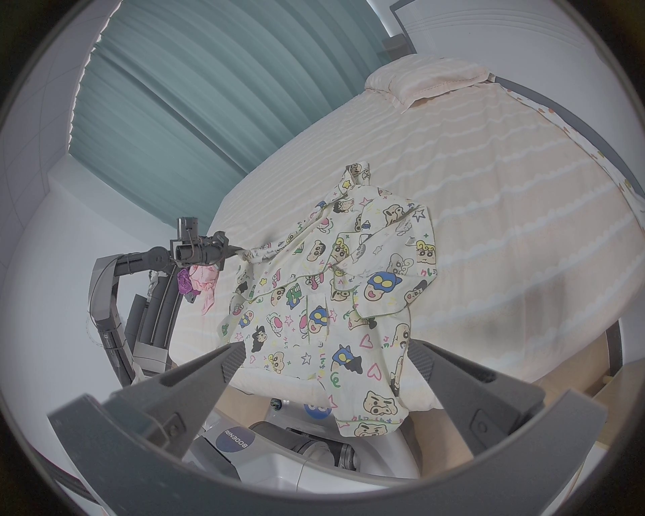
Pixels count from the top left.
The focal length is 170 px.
The distance from the camera to point [331, 221] comes out to 40.8 centimetres.
The range from the camera to point [301, 135] is 103.4 centimetres.
From where the picture was taken, point [423, 195] is about 30.0 centimetres away.
Looking through the camera, point [467, 220] is about 23.0 centimetres away.
From where the picture was taken, point [441, 233] is about 24.9 centimetres away.
